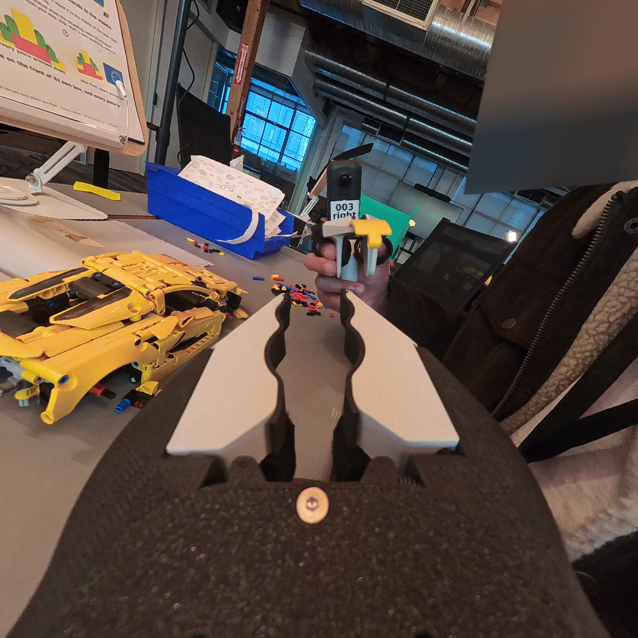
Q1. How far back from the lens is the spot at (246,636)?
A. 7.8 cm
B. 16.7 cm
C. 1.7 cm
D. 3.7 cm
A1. D

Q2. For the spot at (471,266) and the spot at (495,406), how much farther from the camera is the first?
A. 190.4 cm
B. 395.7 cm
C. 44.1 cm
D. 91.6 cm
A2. D

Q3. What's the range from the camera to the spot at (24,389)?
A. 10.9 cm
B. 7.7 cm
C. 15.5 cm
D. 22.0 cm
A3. C

